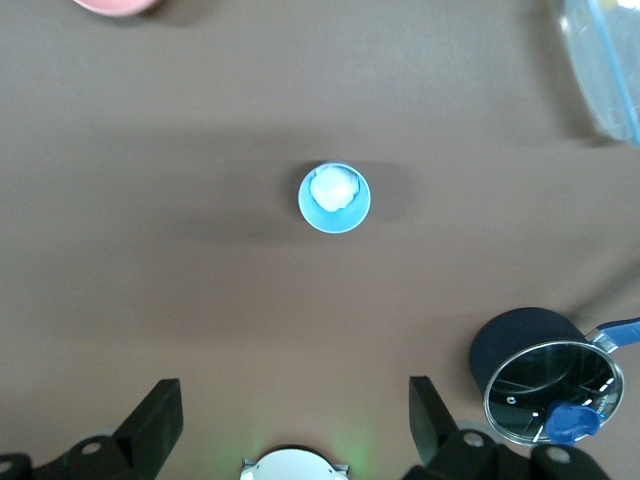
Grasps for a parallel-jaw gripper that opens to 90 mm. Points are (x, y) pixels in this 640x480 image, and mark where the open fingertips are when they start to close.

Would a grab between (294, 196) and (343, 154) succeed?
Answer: Yes

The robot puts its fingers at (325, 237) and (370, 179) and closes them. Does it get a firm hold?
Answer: Yes

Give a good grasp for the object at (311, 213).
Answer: [[296, 197], [371, 209]]

